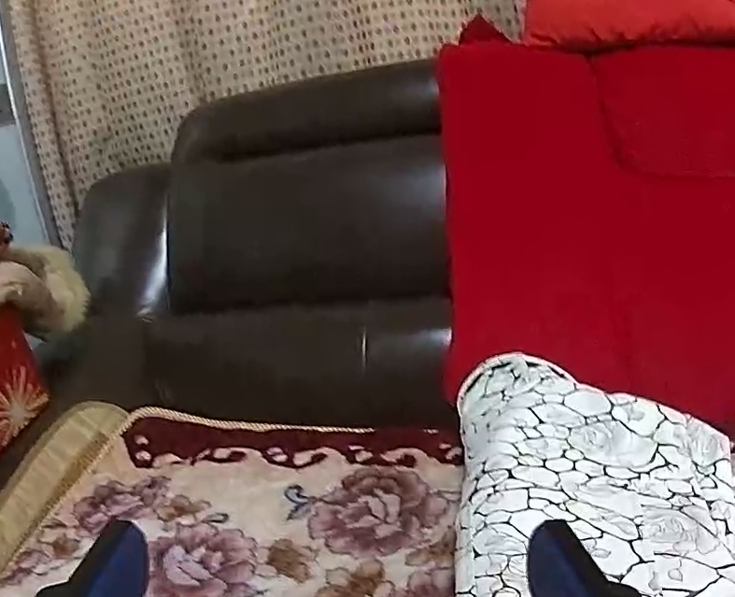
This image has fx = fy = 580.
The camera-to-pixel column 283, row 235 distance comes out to 81 cm.
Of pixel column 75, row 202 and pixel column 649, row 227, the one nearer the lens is pixel column 649, row 227.
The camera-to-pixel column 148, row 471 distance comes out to 64 cm.
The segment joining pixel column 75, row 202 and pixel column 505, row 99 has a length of 90 cm.
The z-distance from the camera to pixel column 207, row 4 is 94 cm.
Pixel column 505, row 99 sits 74 cm from the camera.
